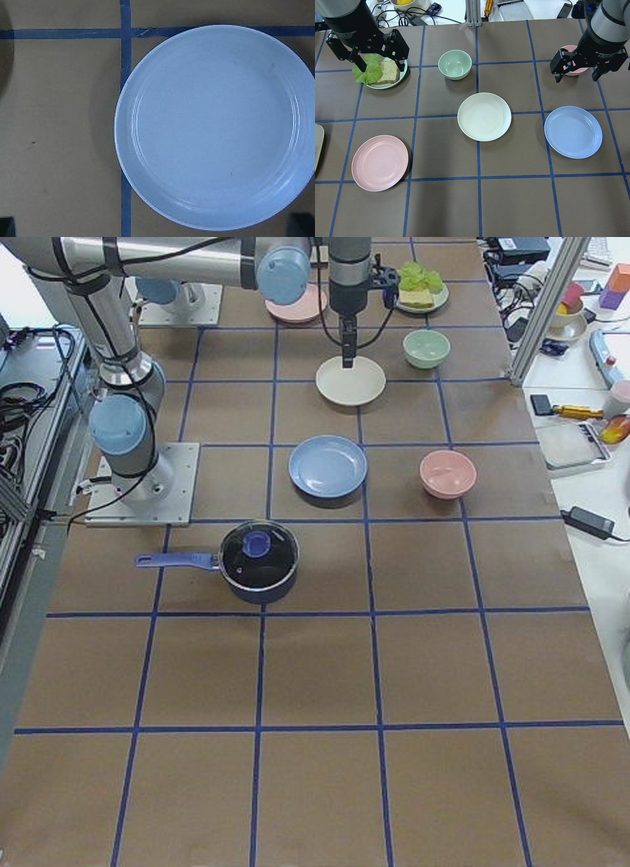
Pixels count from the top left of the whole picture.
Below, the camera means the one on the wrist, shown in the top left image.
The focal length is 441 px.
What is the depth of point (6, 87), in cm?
44.6
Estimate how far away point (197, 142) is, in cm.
44.7
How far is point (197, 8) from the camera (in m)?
0.436
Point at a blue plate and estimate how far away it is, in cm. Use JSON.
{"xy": [220, 125], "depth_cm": 44.5}
